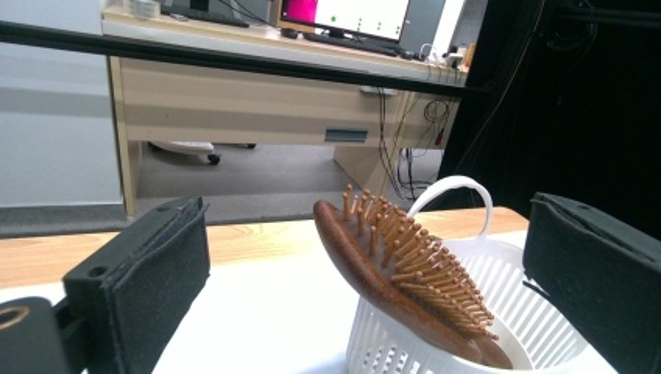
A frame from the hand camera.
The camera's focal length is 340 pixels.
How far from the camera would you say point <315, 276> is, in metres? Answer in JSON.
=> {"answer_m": 0.353}
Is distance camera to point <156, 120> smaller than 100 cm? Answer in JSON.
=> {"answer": false}
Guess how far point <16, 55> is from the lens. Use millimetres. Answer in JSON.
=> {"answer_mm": 962}
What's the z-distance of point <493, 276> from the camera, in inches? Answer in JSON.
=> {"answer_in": 11.6}
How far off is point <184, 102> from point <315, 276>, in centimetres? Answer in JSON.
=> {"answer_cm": 108.2}
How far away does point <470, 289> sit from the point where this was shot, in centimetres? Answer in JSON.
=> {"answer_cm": 17.9}
